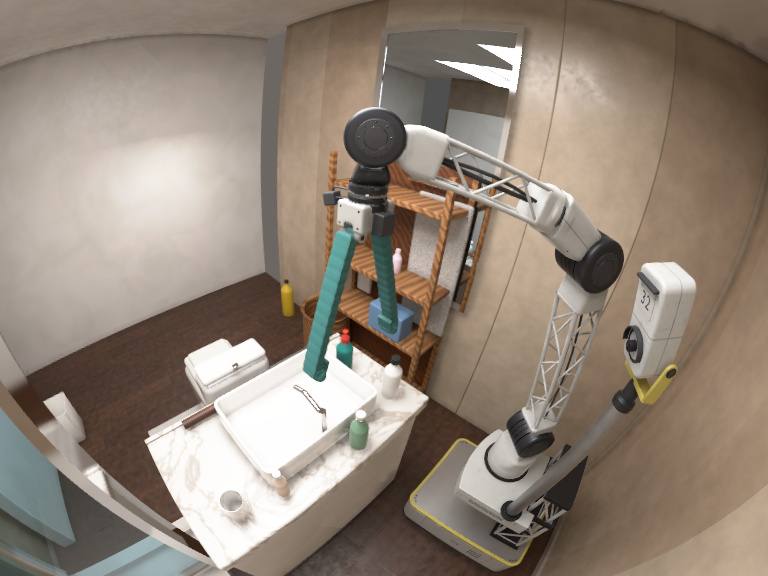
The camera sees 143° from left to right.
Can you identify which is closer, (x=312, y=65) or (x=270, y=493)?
(x=270, y=493)

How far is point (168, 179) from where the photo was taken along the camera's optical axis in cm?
208.3

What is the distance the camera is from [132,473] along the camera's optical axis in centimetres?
117.9

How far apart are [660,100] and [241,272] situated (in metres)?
3.652

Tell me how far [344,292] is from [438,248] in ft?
3.256

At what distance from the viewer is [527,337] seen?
1.481 m

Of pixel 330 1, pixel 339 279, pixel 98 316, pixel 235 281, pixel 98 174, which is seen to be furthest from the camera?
pixel 235 281

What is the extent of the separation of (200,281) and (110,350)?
3.865 ft

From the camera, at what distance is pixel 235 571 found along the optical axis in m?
0.920

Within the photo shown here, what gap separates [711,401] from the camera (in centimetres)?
58.1

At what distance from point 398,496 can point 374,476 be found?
18.19 inches

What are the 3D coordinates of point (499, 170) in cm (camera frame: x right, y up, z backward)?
(52.6, 53.5, -126.2)

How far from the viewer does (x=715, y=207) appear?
67.3cm

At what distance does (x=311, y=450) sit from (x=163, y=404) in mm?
1633

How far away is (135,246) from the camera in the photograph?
2063 mm

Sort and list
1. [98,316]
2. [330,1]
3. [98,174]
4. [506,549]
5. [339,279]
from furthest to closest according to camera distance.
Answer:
1. [98,316]
2. [98,174]
3. [330,1]
4. [506,549]
5. [339,279]

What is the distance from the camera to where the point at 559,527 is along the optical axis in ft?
3.898

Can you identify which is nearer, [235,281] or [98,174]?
[98,174]

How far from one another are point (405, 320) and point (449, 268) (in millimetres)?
373

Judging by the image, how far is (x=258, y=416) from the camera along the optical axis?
37.88 inches

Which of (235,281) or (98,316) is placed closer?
(98,316)

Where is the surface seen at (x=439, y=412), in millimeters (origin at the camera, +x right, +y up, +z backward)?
(390, -876, -2017)

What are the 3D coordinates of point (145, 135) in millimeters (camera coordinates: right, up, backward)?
(-1932, 1235, -1740)
